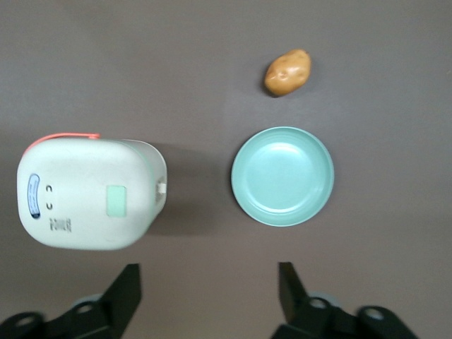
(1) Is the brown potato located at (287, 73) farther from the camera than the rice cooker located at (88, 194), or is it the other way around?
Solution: the brown potato
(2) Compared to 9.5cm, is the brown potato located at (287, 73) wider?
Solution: no
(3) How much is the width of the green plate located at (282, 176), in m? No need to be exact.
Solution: 0.20m
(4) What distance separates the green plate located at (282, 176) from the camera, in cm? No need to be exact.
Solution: 55cm
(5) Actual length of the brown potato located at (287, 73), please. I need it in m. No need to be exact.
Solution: 0.09m
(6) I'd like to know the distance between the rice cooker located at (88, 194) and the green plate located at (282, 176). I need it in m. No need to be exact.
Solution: 0.35m
